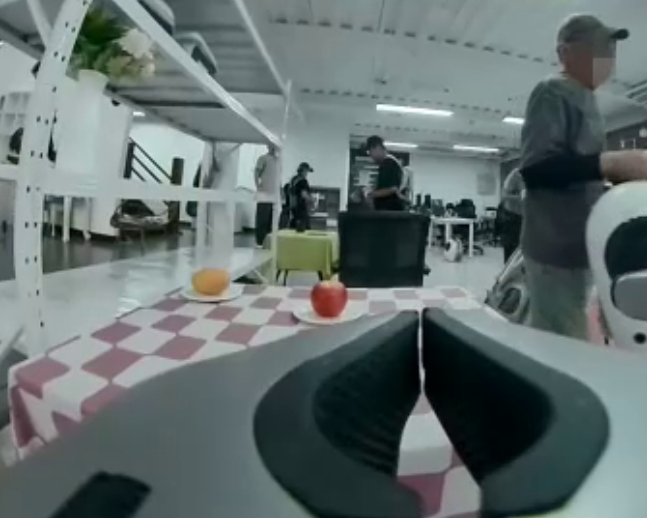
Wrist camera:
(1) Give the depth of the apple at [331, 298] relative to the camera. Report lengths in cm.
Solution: 64.3 cm
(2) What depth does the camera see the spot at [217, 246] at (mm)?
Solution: 2385 mm
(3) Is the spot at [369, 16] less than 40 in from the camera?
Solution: no
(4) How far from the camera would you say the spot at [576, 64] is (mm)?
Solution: 542 mm
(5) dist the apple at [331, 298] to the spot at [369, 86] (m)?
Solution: 4.181 m
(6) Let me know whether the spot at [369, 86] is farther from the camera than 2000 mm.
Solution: yes
